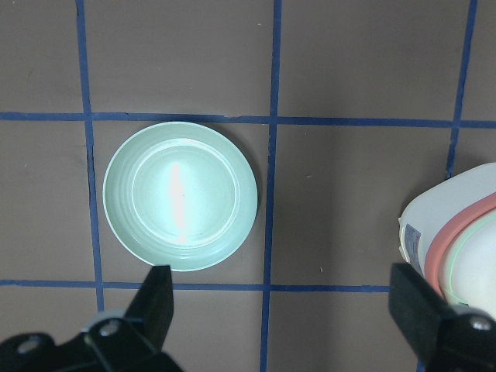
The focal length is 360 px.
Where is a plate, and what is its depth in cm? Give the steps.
Location: (180, 194)
Endpoints: (104, 175), (255, 216)
Apparent span = sqrt((255 - 104)**2 + (216 - 175)**2) = 156 px
Physical span ~ 20.8 cm
Distance from the camera = focal length * physical span / apparent span = 360 * 20.8 / 156 = 48.0 cm
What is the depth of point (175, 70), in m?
0.466
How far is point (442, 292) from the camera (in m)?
0.370
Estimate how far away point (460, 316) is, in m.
0.110
